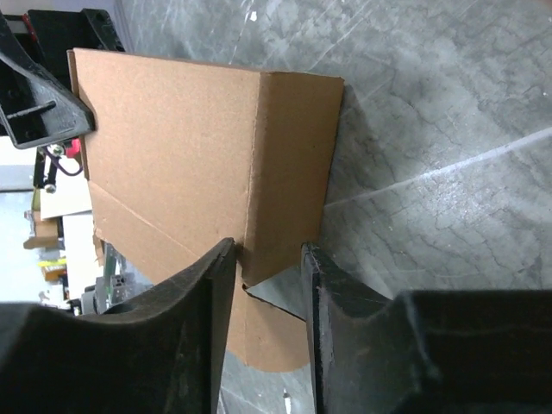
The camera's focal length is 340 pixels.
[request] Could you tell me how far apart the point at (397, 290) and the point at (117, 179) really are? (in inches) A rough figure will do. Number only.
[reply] 7
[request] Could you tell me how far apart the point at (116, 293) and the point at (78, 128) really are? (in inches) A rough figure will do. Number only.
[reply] 29
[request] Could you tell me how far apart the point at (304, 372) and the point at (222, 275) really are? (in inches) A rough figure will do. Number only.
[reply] 5
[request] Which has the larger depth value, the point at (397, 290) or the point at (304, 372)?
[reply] point at (304, 372)
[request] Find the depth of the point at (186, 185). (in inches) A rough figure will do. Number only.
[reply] 7
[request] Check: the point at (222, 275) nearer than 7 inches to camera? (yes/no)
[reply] Yes.
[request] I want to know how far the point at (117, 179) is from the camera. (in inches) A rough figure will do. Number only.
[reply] 9
